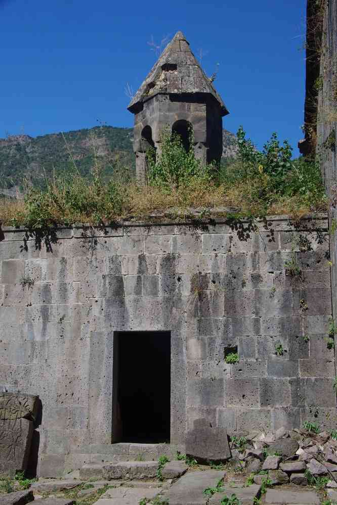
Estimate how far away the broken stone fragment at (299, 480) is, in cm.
684.4
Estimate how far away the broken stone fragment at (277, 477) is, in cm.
689.8
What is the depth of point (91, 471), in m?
7.973
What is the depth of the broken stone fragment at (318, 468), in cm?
690.6
